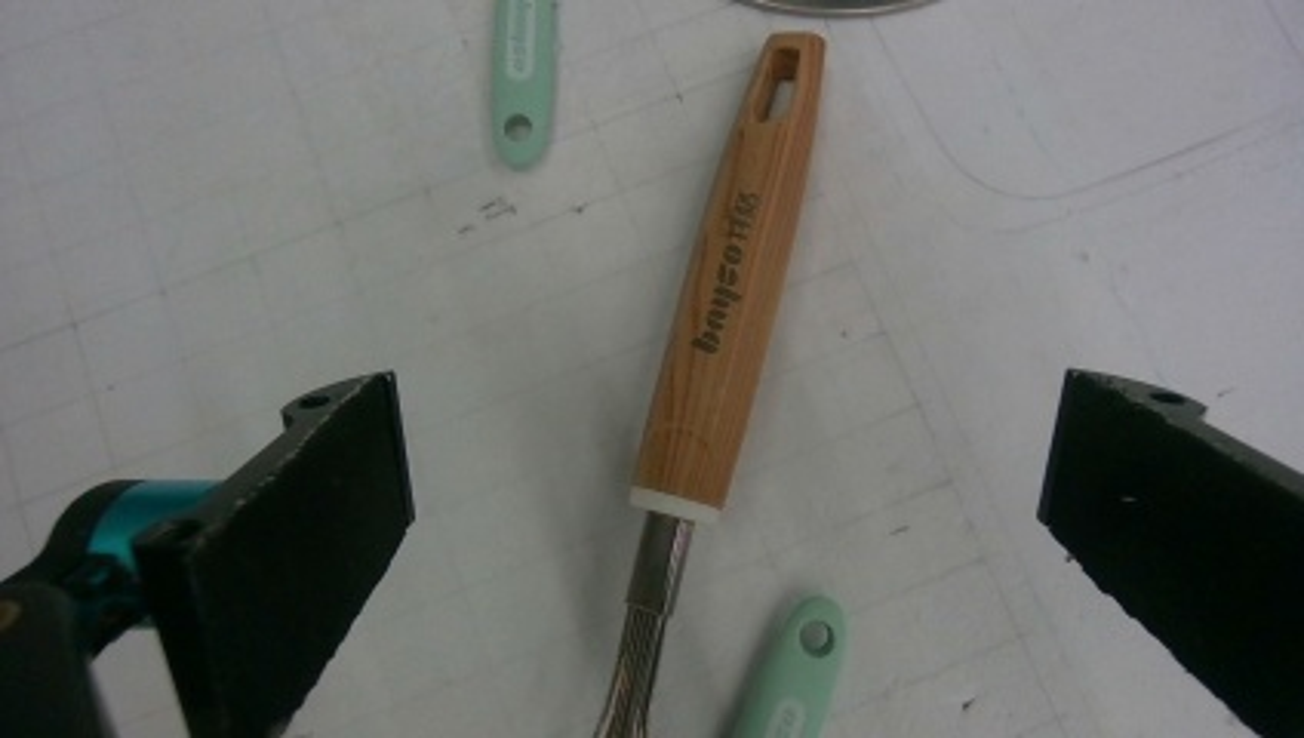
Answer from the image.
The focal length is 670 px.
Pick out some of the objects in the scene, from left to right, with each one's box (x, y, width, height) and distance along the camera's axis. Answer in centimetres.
- mint green handled utensil: [492, 0, 65, 169], 17.0 cm
- whisk with wooden handle: [597, 34, 227, 704], 14.6 cm
- mint green handled utensil: [732, 597, 114, 141], 14.8 cm

